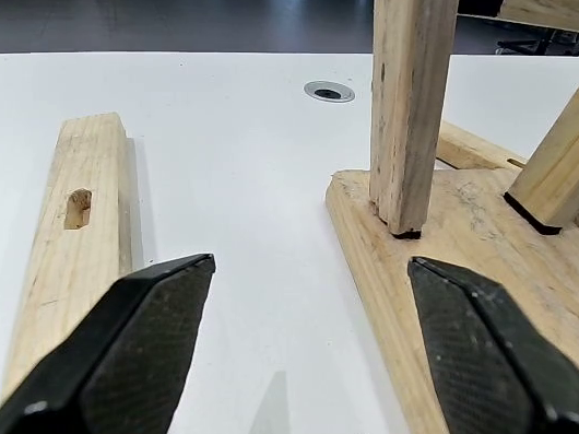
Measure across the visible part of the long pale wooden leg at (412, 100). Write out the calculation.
True span: about 3.2 cm
Edges: (373, 97), (442, 103)
Span in pixels = sqrt((442 - 373)^2 + (103 - 97)^2) = 69 px
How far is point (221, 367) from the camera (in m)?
0.14
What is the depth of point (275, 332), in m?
0.16
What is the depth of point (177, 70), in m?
0.37
